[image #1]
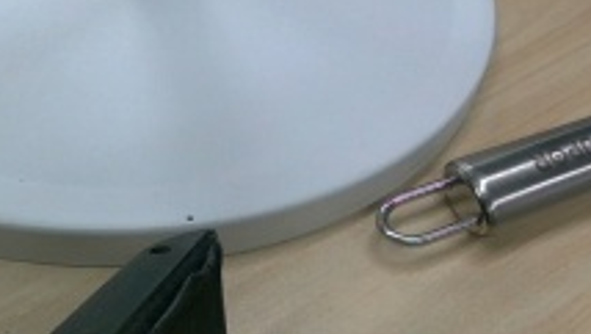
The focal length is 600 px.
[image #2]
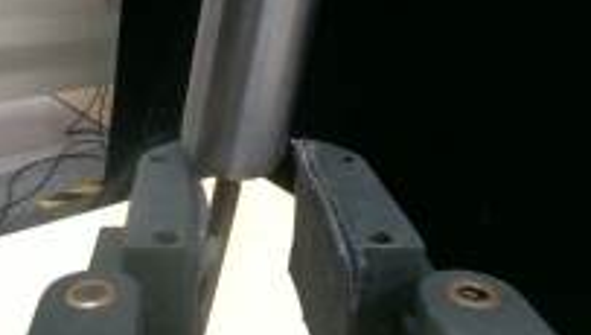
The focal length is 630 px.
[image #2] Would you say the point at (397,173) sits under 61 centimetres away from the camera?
Nope.
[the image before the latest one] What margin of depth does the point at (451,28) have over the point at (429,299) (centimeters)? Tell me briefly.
Roughly 4.7 centimetres.
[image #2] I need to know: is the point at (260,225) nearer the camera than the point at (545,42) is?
Yep.
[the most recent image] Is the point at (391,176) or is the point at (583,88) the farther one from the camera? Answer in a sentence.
The point at (391,176) is more distant.
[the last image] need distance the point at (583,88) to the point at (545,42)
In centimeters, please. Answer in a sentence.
That's roughly 10.2 centimetres.
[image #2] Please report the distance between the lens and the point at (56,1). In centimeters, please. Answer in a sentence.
The point at (56,1) sits about 158.4 centimetres away.
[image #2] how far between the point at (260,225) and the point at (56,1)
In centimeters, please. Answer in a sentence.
The distance is about 122.4 centimetres.
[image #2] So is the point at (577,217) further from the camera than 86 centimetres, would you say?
Yep.
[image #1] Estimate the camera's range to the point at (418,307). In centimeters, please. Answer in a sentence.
I'd say 13.0 centimetres.
